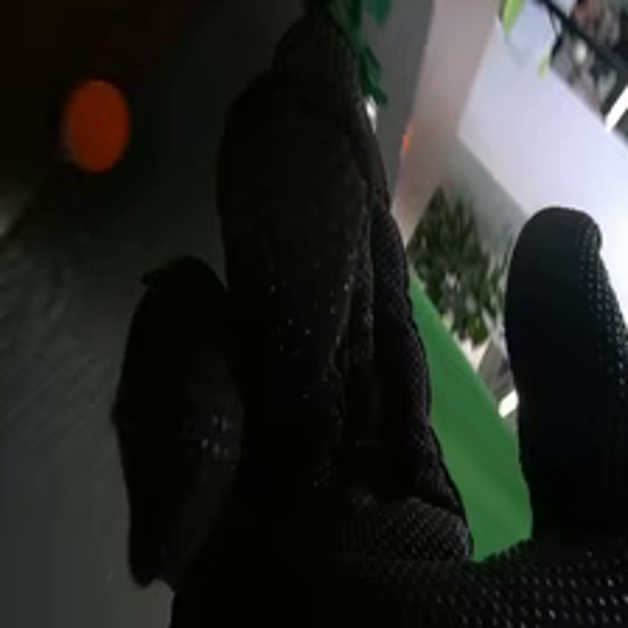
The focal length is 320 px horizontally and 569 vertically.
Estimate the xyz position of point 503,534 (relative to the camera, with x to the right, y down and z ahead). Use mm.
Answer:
(738, 496, 1243)

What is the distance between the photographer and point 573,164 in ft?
7.424

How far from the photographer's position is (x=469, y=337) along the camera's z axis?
266.0 centimetres

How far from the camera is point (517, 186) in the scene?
2.421m

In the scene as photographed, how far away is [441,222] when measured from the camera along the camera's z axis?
2.758 m

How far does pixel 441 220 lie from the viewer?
275.9cm

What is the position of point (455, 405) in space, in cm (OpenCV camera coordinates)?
(59.1, 22.4, 134.5)

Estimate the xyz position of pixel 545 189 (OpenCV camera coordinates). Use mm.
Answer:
(1711, -516, 2349)

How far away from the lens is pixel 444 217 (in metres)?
2.757

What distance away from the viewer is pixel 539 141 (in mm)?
2325

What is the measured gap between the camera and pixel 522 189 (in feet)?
7.901

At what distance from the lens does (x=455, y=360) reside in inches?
54.23
